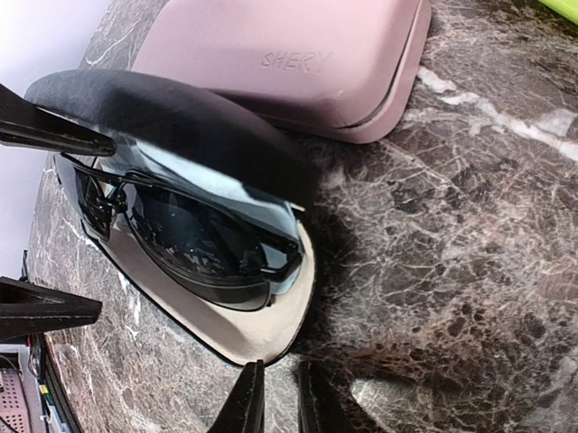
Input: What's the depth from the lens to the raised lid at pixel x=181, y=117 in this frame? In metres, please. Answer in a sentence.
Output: In camera coordinates, the raised lid at pixel x=181, y=117 has a depth of 0.060 m.
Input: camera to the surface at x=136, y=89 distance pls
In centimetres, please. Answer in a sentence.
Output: The surface at x=136, y=89 is at a depth of 6.3 cm.
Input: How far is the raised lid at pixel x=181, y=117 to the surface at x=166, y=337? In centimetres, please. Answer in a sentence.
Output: A string stretched from the raised lid at pixel x=181, y=117 to the surface at x=166, y=337 would measure 12.6 cm.
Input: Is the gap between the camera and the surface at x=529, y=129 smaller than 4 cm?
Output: Nope.
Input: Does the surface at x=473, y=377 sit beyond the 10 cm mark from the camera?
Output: Nope.
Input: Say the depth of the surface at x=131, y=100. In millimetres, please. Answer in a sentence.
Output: The surface at x=131, y=100 has a depth from the camera of 62 mm.
